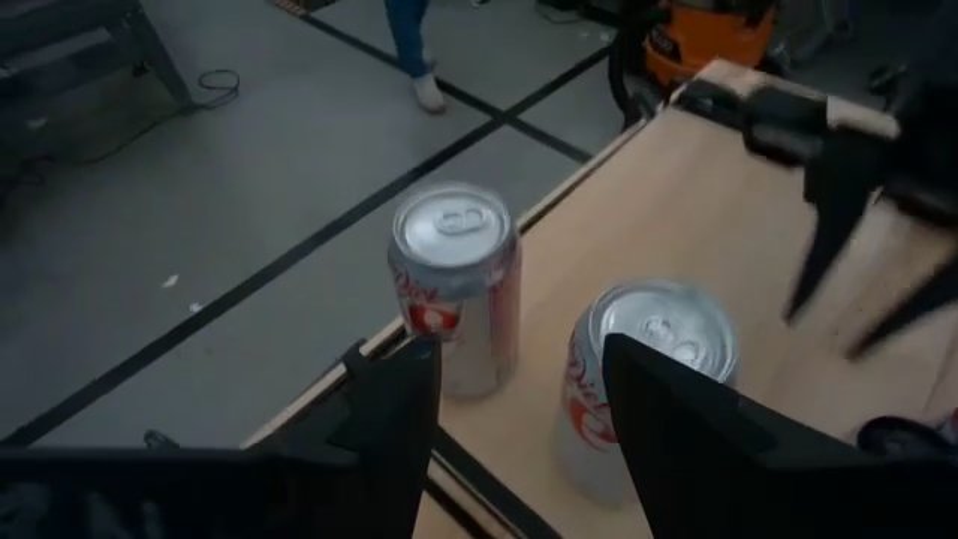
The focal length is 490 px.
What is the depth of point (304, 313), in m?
1.535
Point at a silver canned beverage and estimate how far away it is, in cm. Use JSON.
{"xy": [454, 246], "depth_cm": 21.3}
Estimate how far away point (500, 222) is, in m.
0.223
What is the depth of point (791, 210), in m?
0.390
